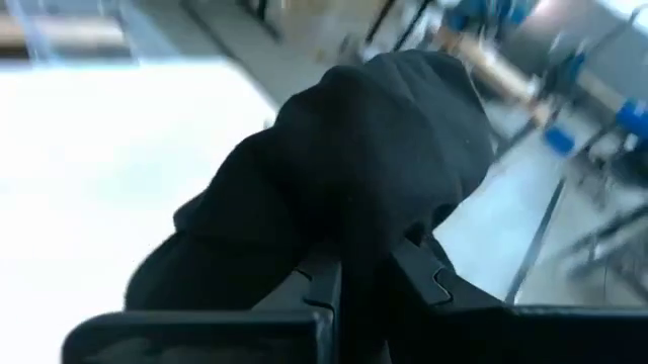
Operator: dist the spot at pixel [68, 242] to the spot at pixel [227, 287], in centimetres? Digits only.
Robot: 38.4
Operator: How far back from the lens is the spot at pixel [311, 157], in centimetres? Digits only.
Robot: 10.0
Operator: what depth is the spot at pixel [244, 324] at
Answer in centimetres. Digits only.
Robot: 3.4
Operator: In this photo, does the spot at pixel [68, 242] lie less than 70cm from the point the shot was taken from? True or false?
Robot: true
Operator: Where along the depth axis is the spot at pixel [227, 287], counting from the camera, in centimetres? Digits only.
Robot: 10.4
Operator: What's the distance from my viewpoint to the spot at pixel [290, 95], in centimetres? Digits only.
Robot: 277.9
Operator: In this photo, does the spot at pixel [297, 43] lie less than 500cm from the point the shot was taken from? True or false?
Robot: true
